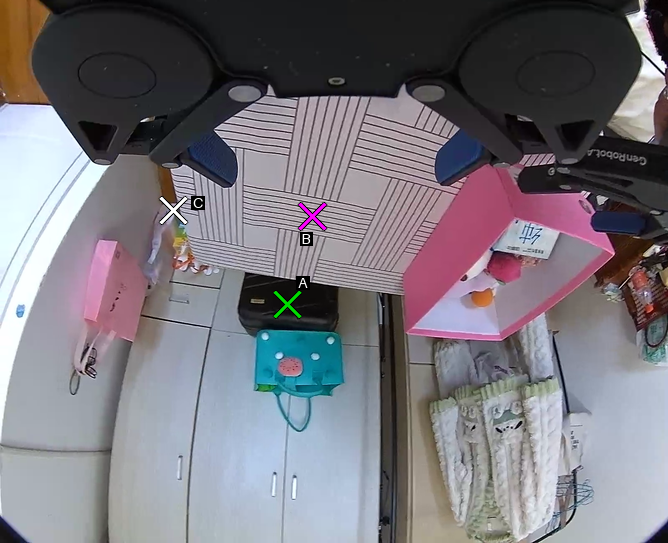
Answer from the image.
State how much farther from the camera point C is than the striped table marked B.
84.5 centimetres.
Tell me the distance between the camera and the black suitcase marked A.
104.4 centimetres.
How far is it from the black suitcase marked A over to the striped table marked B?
66.7 centimetres.
